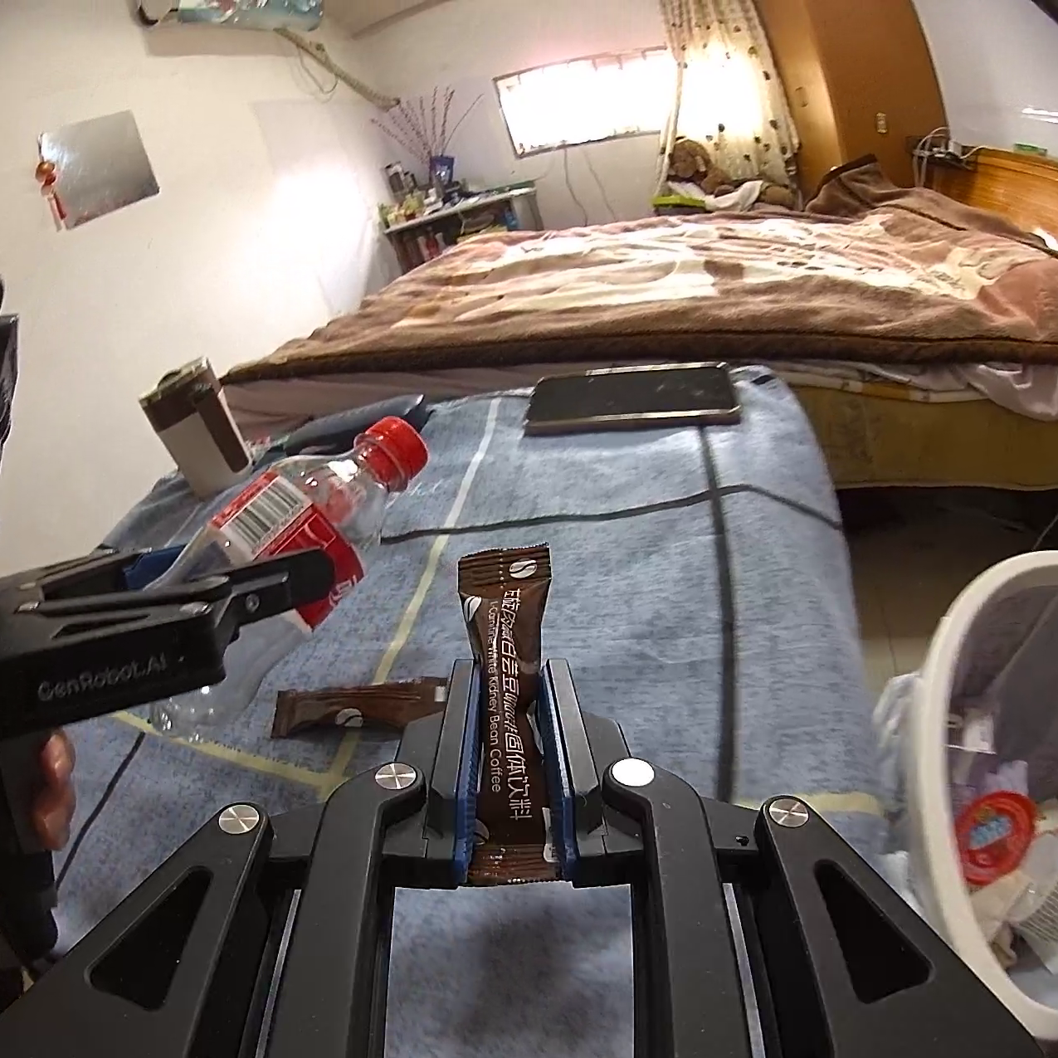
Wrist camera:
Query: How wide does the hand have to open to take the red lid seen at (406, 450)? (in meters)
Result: I'd estimate 0.029 meters.
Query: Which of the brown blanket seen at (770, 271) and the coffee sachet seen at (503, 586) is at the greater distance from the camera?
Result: Farther: the brown blanket
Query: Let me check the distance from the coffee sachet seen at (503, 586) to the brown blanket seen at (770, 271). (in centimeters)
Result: Estimated: 97.8 centimeters.
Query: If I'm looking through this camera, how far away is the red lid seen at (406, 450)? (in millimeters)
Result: Roughly 212 millimeters from the viewpoint.
